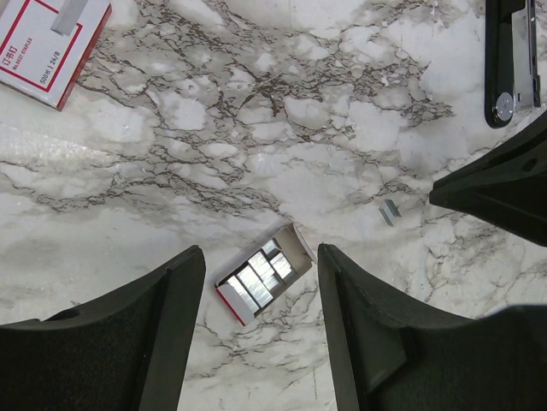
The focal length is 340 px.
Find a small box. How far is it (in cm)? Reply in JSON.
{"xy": [268, 270], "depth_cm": 25.1}
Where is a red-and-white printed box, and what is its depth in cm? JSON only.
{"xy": [48, 36], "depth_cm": 18.0}
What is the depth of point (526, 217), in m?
0.207
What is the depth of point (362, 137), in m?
0.284
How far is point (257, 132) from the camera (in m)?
0.246
